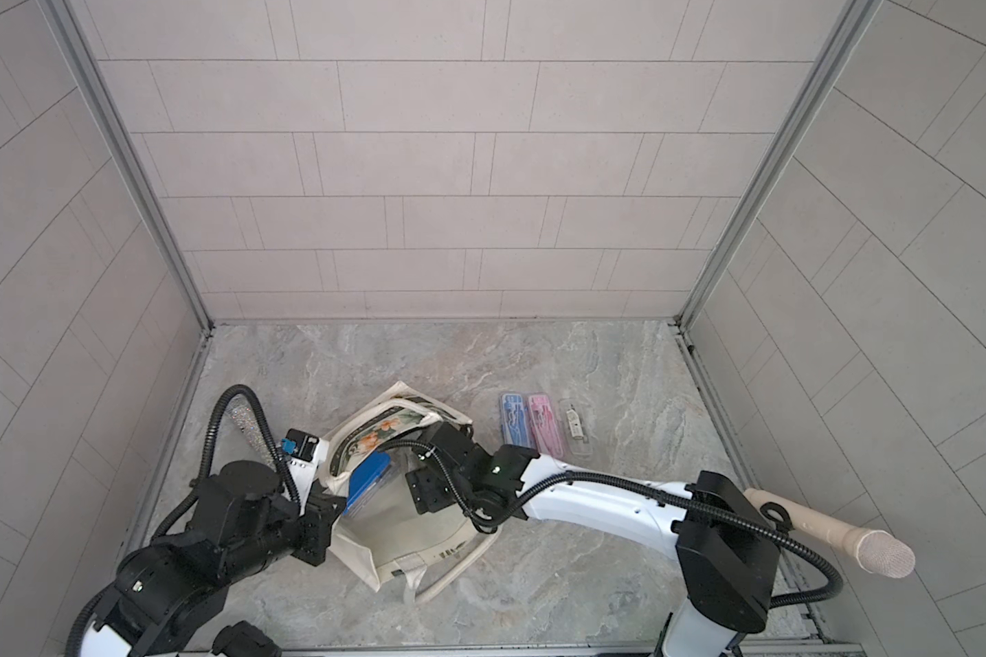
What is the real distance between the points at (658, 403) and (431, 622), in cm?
63.6
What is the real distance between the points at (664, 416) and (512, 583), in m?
0.479
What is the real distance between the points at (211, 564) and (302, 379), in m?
0.655
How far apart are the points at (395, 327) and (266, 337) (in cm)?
30.1
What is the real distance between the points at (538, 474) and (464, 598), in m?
0.362
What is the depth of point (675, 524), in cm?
46.3
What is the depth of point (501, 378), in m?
1.110
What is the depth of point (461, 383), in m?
1.096
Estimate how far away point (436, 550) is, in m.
0.749
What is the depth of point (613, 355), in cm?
114.4
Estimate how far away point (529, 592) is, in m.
0.823
